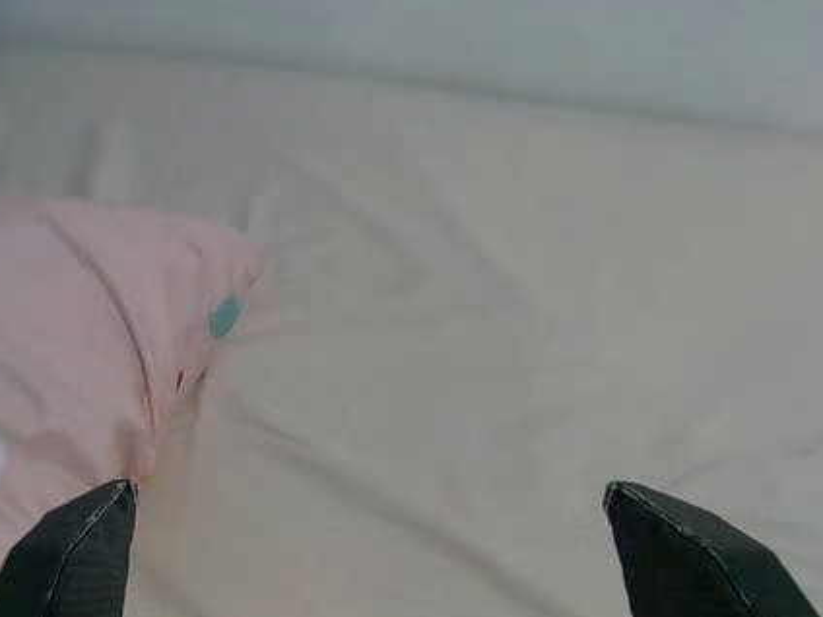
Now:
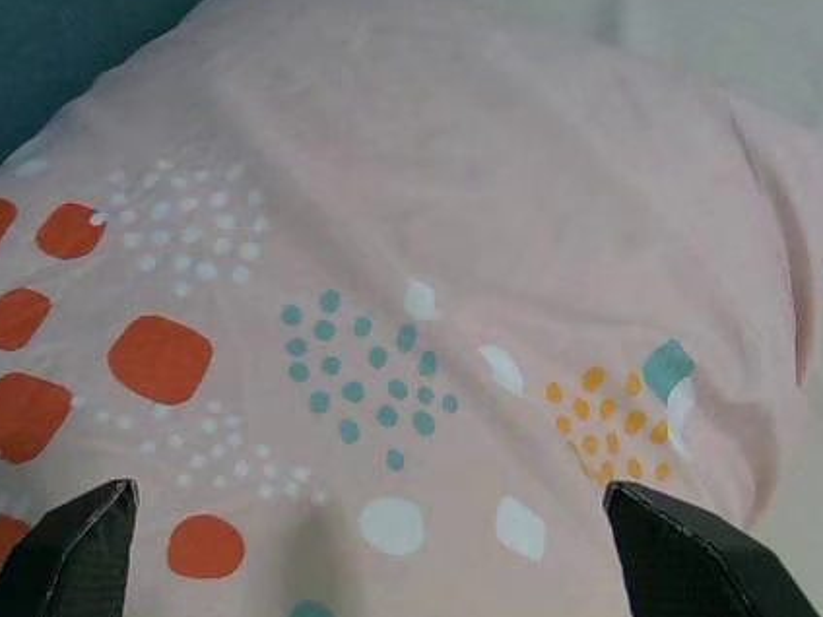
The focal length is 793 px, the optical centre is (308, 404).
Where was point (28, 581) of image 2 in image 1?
on the gripper
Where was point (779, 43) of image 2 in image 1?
[226, 143]
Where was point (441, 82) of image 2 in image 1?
out of view
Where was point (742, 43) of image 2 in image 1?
[196, 149]
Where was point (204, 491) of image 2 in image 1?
out of view
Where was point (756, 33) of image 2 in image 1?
[207, 139]
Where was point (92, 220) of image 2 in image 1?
out of view
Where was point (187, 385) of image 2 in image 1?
out of view
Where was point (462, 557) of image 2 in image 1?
out of view
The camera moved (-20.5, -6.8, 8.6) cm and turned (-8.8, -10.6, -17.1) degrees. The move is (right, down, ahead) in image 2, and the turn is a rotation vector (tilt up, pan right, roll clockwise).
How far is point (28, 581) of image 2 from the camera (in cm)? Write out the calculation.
In image 1: it moves with the camera, so can't triangulate
Estimated depth ≈ 8.4 cm
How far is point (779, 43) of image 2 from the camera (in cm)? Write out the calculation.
In image 1: (226, 143)
Lens distortion: small
With the camera's turn undone = (226, 143) rotated by (8.8, 10.6, 17.1) degrees = (476, 7)
Disparity in x = 476 - 779 = -303 px
Pixels from centre = 476 - 308 = 168 px
Depth = (focal length × move right - pixels from centre × move ahead) / disparity = (793 × (-20.5) - 168 × 8.6) / (-303) = (-16256.5 - 1444.8) / (-303) = -17701.3 / (-303) = 58.4 cm
